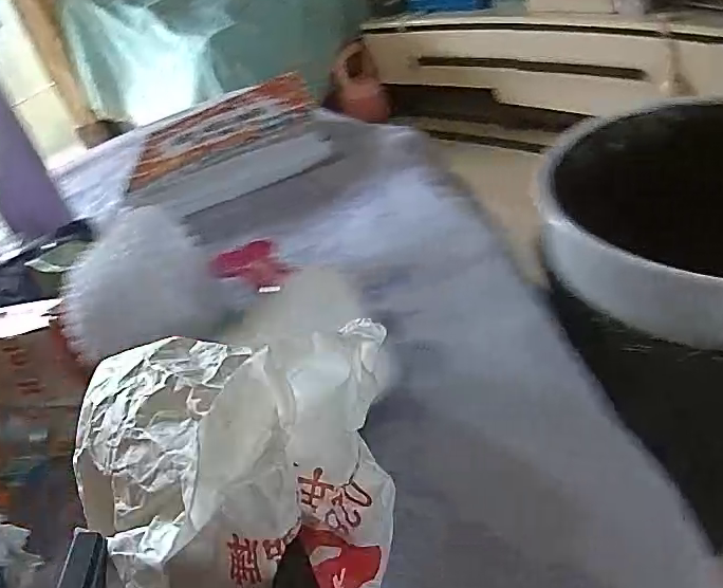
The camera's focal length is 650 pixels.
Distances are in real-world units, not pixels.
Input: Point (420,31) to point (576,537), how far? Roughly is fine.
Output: 165 cm
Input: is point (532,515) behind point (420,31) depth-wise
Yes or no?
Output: No
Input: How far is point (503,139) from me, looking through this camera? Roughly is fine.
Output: 158 cm
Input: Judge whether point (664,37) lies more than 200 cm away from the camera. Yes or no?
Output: No
